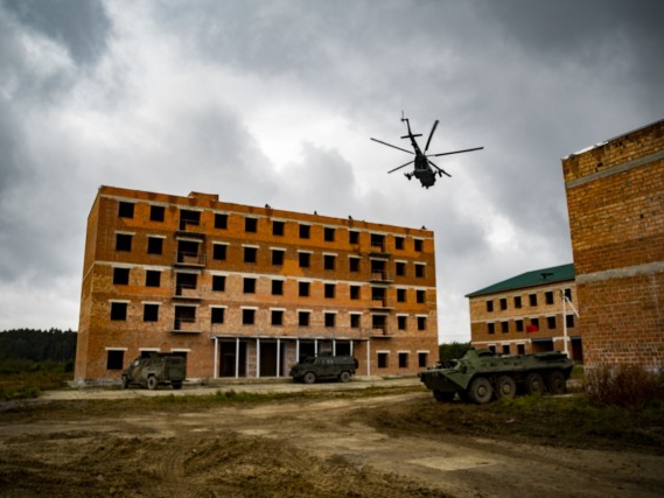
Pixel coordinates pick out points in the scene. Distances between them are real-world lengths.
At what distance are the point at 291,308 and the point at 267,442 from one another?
26.1m

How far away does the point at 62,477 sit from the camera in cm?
705

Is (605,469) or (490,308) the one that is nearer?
(605,469)

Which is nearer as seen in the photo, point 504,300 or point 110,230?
point 110,230

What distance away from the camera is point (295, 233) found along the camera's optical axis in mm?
37452

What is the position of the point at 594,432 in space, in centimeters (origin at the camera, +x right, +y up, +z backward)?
(513, -358, -1033)

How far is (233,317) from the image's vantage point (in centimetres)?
3409

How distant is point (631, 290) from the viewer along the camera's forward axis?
13591 millimetres

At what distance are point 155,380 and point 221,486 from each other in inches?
790

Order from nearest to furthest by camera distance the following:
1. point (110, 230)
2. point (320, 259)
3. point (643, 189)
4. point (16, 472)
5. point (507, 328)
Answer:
point (16, 472)
point (643, 189)
point (110, 230)
point (320, 259)
point (507, 328)

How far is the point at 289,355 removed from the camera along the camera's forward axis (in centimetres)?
3585

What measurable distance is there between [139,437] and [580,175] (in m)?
13.4

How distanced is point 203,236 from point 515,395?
22892 mm

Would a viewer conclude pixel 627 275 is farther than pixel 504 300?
No

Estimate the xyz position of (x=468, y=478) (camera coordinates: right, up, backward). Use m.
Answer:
(1.81, -3.06, -6.99)

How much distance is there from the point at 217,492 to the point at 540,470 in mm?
4492

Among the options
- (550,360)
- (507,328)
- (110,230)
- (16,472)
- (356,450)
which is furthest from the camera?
(507,328)

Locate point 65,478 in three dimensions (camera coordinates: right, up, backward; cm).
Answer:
(-361, -311, -701)

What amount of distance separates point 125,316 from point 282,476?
87.1ft

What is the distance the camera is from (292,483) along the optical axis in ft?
22.2

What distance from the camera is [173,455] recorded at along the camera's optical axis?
8.79 metres

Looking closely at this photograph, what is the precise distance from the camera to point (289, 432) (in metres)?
11.7

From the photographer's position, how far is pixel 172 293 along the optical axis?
32478 millimetres
